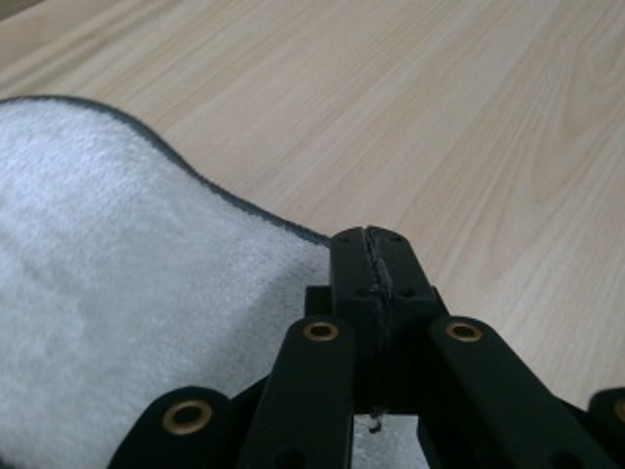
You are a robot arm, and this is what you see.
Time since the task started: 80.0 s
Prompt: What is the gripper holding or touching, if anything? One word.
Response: Cloth

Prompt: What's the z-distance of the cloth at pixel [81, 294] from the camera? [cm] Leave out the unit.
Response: 12.1

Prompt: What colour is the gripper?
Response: Black with brass-coloured rings

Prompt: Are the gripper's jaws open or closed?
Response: Closed

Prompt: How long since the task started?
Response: The task started 80.0 seconds ago.

